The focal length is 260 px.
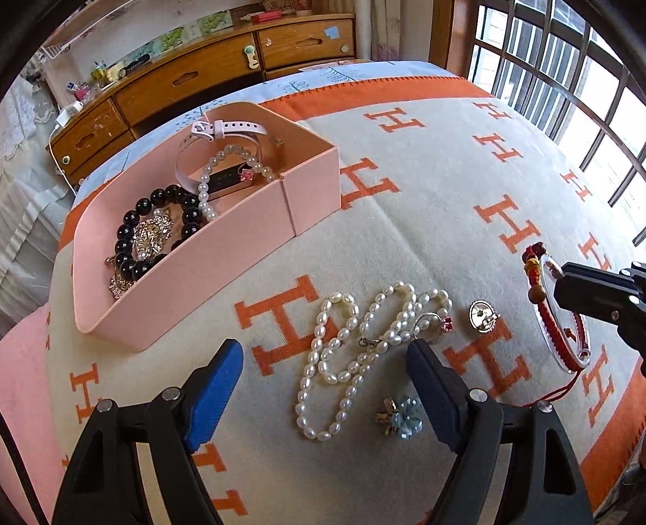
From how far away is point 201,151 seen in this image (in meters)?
0.191

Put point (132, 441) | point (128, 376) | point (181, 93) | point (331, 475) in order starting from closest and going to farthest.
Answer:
point (132, 441) < point (331, 475) < point (128, 376) < point (181, 93)

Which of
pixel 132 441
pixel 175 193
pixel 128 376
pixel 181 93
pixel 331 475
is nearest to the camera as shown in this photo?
pixel 132 441

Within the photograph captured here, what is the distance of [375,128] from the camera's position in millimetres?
213

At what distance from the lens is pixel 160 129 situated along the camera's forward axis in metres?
0.282

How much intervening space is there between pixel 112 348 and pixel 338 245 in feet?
0.571

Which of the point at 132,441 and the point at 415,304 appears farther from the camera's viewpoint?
the point at 415,304

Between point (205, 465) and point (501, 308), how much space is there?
188mm

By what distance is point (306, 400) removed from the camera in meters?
0.109

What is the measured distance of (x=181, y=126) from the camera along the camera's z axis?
0.893 feet

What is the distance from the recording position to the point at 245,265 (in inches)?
5.65

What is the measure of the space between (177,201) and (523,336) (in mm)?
258

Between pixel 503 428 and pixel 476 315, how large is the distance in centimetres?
7.5

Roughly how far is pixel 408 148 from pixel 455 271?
119 millimetres

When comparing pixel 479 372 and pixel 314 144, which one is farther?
pixel 314 144

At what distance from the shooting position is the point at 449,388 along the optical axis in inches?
2.79

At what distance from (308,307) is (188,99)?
88.5cm

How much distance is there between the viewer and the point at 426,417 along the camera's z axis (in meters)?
0.099

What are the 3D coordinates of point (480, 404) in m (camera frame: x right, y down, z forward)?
(0.051, 0.045, 0.061)

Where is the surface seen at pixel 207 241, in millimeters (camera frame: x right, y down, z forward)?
(-54, -10, 112)

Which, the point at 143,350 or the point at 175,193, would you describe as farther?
the point at 175,193

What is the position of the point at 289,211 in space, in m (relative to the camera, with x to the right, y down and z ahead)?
(-0.018, -0.028, 0.137)

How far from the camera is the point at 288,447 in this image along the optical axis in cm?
9.8
